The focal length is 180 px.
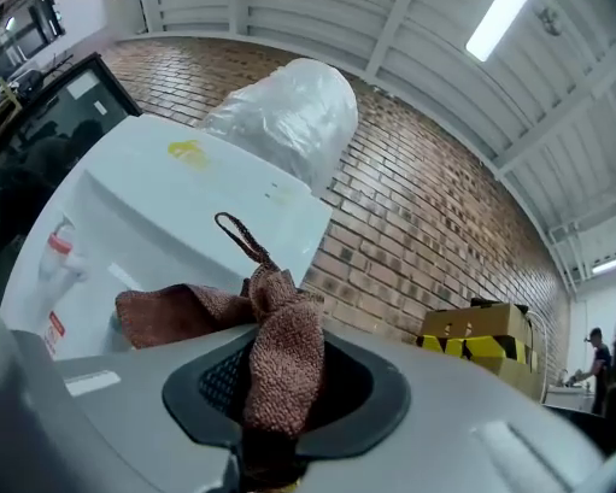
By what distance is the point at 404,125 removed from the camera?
1.011m

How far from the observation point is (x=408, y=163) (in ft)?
2.867

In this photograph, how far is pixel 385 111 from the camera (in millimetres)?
1010

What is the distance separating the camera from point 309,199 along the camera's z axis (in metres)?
0.157

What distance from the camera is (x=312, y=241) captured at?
148 millimetres

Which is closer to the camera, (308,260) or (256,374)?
(256,374)

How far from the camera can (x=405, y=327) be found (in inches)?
23.83

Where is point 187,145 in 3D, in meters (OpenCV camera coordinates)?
(-0.116, -0.098, 0.139)

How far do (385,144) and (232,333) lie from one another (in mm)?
1093

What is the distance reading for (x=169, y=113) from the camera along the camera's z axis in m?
0.613

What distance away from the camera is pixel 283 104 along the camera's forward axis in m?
0.241

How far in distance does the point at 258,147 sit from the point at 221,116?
0.296 feet

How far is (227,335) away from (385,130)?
1215 millimetres

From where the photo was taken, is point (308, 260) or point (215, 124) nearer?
point (308, 260)

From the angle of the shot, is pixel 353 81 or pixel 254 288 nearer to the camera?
pixel 254 288

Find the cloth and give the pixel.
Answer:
(279, 358)

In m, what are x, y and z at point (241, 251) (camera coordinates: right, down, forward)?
(-0.048, 0.004, 0.128)

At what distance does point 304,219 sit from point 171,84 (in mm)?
1359
